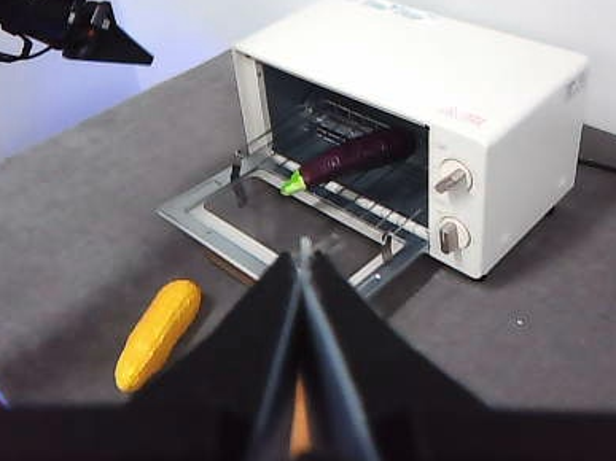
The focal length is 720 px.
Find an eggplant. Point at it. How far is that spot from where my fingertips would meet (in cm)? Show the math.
Where the fingertips would meet: at (303, 268), depth ≈ 13.4 cm
Eggplant: at (384, 147), depth ≈ 82.0 cm
Forward = object depth − fingertip depth = 82.0 − 13.4 = 68.6 cm
Right of the fingertips ≈ 9.2 cm
Down from the fingertips ≈ -0.6 cm
Distance = √(forward² + right² + down²) = √(68.6² + 9.2² + (-0.6)²) = 69.2 cm
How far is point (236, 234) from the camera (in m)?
0.822
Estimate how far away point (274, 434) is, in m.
0.097
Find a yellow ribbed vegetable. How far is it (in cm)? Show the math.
Location: (169, 315)
Edge pixels: (121, 388), (191, 281)
Span in the image = √((191 − 121)² + (388 − 281)²) = 128 px
Actual span ≈ 12.8 cm
Depth = focal length × actual span / span in the image = 720 × 12.8 / 128 = 72.0 cm
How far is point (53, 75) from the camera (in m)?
1.744
